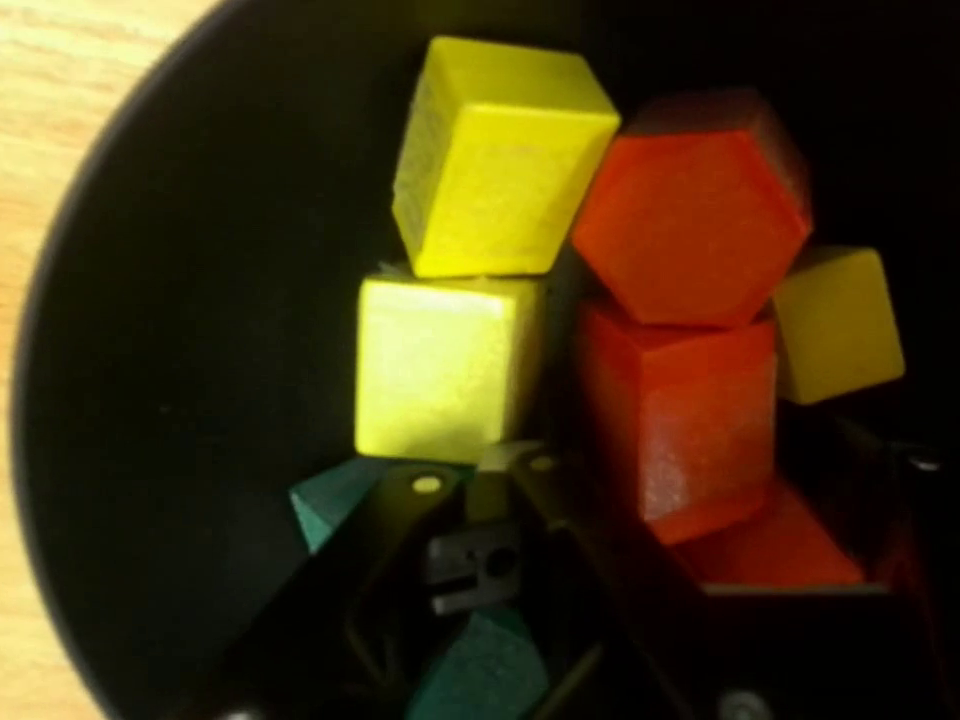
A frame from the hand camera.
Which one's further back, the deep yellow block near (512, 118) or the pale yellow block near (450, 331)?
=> The pale yellow block
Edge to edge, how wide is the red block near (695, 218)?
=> ~3.6cm
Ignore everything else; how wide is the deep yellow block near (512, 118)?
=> ~3.3cm
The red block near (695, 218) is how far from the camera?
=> ~12.1cm
